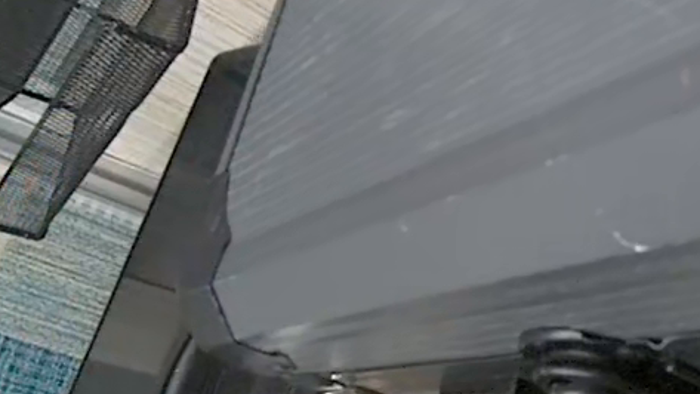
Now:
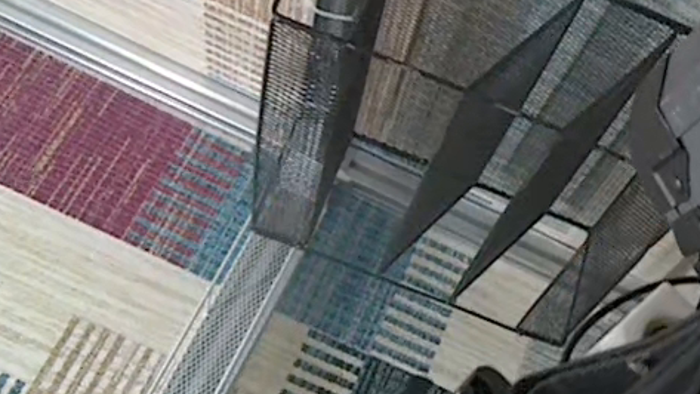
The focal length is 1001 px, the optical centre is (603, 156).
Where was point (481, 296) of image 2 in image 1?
out of view
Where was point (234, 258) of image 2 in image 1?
out of view
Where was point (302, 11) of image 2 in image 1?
out of view
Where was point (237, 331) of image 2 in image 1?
out of view
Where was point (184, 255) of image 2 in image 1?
out of view
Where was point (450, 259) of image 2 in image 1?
out of view
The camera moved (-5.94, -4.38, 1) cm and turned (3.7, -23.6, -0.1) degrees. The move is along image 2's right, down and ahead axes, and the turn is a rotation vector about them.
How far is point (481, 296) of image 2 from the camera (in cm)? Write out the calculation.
Same point in image 1: out of view, so can't triangulate
Depth ≈ 92.7 cm
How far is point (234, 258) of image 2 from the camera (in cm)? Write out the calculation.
Same point in image 1: out of view, so can't triangulate
Depth ≈ 95.8 cm
